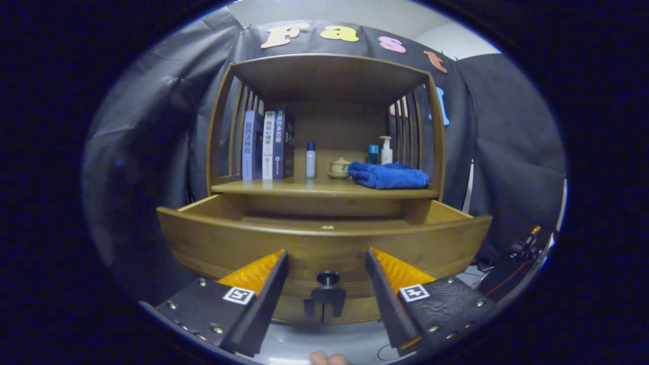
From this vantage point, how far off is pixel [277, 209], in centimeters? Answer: It's roughly 50.0 centimeters from the lens.
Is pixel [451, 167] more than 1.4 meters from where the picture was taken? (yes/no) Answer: No
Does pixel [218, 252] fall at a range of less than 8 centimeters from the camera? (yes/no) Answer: No
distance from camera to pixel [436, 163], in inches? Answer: 13.6 inches from the camera.
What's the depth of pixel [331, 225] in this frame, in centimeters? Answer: Depth: 44.6 centimeters.
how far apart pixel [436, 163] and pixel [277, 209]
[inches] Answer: Roughly 18.7 inches.
